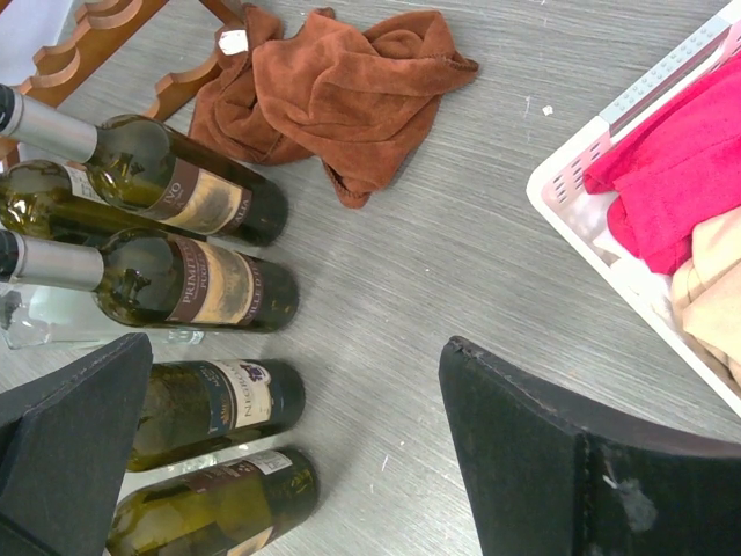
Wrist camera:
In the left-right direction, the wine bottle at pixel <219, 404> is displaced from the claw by 5.7 centimeters left.
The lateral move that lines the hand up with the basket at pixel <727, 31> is 25.4 centimeters right.
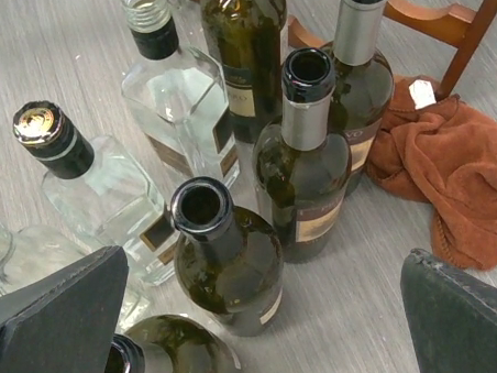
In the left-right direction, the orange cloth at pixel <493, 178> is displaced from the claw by 22.8 centimeters right.
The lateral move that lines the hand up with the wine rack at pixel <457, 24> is 18.0 centimeters right.
